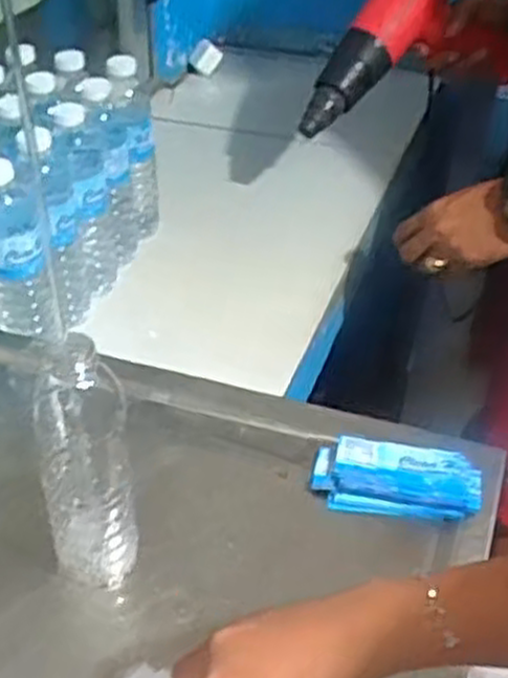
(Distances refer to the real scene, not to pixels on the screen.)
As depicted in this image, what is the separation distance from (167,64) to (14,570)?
102.4 cm

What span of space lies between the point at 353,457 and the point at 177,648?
8.41 inches

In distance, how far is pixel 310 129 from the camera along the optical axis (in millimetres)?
990

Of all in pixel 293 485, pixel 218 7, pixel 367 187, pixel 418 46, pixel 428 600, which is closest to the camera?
pixel 428 600

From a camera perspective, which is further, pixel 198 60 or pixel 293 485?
pixel 198 60

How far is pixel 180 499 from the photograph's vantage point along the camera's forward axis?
2.130 ft

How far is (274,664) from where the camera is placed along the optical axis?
0.421 meters

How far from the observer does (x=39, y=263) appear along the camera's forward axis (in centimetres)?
79.1

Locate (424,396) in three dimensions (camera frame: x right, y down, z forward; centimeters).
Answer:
(32.4, 11.2, 160.2)

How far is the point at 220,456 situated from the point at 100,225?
352mm

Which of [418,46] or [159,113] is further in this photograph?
[159,113]

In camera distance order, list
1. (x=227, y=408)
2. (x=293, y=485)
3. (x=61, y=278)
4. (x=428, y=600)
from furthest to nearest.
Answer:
(x=61, y=278)
(x=227, y=408)
(x=293, y=485)
(x=428, y=600)

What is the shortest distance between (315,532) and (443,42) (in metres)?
0.644

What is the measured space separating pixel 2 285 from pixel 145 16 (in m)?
0.721

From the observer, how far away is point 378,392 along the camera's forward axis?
1.646m

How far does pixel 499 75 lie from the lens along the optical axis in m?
1.098

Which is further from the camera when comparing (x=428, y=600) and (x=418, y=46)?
(x=418, y=46)

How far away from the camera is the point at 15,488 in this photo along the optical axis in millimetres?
668

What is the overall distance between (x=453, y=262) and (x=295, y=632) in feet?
1.811

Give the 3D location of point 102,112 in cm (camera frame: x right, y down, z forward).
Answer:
(-16.0, -23.6, 89.4)

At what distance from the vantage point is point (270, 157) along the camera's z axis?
4.030 ft

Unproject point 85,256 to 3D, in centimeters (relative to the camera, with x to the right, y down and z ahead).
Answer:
(-18.3, -8.9, 90.8)

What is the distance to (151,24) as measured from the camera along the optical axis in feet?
4.470
